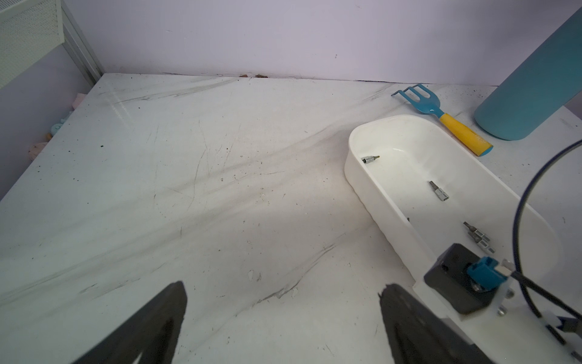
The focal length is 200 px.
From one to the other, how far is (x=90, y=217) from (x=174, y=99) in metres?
0.255

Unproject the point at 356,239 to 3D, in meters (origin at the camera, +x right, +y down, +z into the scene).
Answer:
(0.096, 0.077, 0.280)

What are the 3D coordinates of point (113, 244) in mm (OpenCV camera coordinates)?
(-217, 76, 257)

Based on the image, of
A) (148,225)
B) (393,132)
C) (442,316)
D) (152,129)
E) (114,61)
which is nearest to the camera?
(442,316)

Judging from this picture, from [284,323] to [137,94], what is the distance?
48.2 cm

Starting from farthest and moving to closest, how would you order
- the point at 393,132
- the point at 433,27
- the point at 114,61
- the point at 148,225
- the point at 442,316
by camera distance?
1. the point at 114,61
2. the point at 433,27
3. the point at 393,132
4. the point at 148,225
5. the point at 442,316

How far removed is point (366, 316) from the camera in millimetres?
229

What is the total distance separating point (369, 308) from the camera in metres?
0.235

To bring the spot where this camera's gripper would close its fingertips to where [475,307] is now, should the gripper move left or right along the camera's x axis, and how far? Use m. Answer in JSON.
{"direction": "right", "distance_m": 0.123}

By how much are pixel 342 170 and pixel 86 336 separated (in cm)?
36.5

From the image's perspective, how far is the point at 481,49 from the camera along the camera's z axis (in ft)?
1.527

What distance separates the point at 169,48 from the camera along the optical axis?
0.443 m

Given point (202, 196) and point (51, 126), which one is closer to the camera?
point (202, 196)

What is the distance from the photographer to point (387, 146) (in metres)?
0.367

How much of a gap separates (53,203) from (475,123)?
0.765 m

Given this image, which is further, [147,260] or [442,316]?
[147,260]

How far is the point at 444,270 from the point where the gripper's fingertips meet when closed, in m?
0.118

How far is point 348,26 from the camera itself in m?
0.420

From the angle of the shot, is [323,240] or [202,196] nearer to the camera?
[323,240]

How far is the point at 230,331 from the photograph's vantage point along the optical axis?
215 mm

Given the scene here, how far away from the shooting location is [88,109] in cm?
39.1

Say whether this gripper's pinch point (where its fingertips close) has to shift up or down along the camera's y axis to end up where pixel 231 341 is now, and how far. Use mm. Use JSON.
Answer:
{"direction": "down", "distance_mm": 106}

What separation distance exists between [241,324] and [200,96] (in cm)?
40.1

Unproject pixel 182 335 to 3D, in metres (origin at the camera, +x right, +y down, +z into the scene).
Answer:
(-0.106, 0.151, 0.210)

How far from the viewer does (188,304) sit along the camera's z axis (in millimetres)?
226

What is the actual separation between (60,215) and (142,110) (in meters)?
0.216

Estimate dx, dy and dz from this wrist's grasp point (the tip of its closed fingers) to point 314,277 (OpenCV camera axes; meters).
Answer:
(0.034, 0.061, 0.154)
